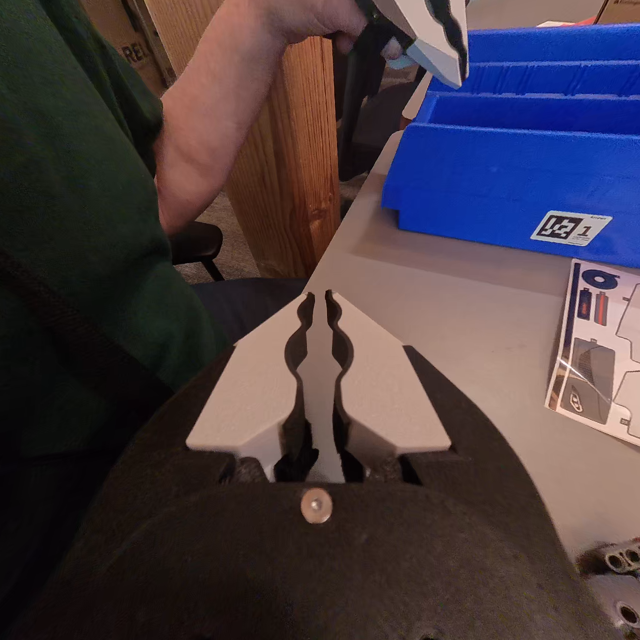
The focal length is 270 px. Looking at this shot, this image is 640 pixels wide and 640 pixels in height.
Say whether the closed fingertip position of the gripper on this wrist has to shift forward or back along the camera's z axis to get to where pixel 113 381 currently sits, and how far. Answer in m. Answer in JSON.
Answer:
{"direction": "forward", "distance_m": 0.022}

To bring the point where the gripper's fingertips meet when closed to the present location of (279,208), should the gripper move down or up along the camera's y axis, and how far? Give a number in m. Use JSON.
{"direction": "up", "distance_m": 0.191}

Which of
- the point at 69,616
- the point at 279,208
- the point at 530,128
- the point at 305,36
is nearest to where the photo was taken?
the point at 69,616

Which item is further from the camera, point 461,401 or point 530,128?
point 530,128

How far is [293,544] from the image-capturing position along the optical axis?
45 millimetres

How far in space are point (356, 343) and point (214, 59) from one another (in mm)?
324

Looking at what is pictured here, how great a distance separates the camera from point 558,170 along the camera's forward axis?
0.603 ft

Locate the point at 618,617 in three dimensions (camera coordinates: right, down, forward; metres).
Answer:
(0.121, 0.121, 0.109)

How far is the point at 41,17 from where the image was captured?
15.6cm

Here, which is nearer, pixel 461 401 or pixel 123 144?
pixel 461 401

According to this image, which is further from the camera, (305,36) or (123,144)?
(305,36)

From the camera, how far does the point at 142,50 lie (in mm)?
2176

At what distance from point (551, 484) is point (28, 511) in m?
0.289

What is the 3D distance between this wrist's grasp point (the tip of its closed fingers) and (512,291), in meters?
0.181

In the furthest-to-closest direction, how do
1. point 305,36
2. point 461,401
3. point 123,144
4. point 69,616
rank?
point 305,36, point 123,144, point 461,401, point 69,616

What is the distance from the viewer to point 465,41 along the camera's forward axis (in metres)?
0.232

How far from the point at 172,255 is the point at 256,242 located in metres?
0.239

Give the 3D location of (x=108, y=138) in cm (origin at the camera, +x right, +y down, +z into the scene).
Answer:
(-14.1, -12.1, 17.9)

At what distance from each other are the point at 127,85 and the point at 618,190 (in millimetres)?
392

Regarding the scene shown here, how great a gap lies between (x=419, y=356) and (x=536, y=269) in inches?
8.80

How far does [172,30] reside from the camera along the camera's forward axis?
33.2 centimetres

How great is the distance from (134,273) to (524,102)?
1.435ft

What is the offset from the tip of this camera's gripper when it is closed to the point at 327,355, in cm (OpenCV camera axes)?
(0.6, 4.4, 6.4)

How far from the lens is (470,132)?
0.600 ft

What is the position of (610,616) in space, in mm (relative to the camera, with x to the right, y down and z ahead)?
(119, 121, 110)

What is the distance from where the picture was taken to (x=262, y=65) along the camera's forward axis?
0.268 meters

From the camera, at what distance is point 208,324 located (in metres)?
0.277
